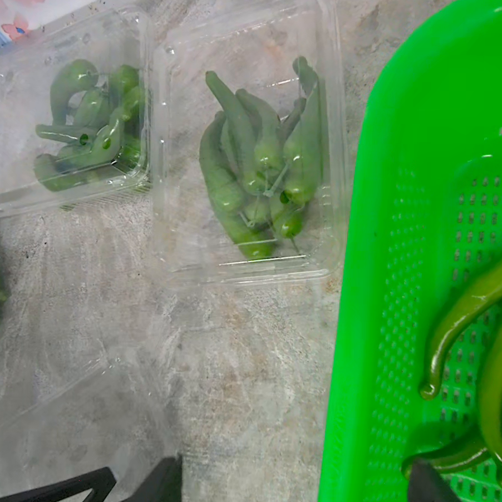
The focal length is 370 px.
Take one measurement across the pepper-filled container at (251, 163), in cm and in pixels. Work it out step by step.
Physical size ~ 22.7 cm
Edge pixels: (247, 7), (255, 282)
Size in pixels = sqrt((255 - 247)**2 + (282 - 7)**2) = 275 px
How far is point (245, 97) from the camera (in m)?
0.290
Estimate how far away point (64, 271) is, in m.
0.358
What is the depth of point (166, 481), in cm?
8.2
